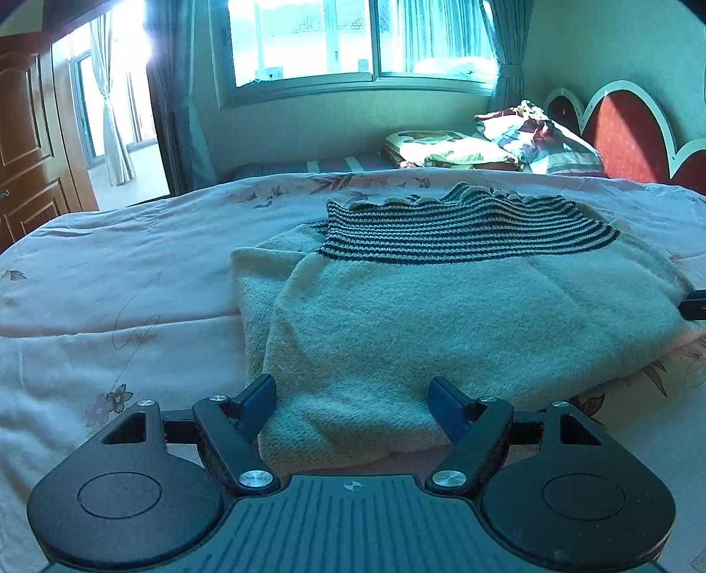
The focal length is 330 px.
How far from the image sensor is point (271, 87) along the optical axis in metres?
1.477

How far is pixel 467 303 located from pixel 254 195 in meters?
0.324

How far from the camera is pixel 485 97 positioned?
161.4cm

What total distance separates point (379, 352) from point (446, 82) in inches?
78.79

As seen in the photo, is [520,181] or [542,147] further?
[542,147]

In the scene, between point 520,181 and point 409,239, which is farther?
point 520,181

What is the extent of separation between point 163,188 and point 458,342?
3.129m

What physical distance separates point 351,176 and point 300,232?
0.556 ft

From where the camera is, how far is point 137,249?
0.320 m

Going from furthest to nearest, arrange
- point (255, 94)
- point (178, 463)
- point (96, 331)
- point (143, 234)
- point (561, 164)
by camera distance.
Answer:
1. point (255, 94)
2. point (561, 164)
3. point (143, 234)
4. point (96, 331)
5. point (178, 463)

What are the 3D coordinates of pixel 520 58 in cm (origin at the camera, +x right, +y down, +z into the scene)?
(100.2, -148.1, 137.8)

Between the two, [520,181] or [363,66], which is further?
[363,66]

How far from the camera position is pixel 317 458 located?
0.131m

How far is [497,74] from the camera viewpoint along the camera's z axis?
148.1 cm

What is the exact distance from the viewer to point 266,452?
0.132 m

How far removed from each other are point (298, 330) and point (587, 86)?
215.3 centimetres

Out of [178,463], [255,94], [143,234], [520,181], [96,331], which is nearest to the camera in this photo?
[178,463]

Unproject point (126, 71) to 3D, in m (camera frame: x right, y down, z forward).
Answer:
(-2.315, -2.381, 2.102)

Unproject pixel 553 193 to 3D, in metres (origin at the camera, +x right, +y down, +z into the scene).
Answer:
(0.294, -0.165, 0.405)

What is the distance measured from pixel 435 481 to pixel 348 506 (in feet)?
0.063

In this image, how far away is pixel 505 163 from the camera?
1220mm

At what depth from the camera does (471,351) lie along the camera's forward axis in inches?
6.63

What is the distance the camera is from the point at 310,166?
5.172ft
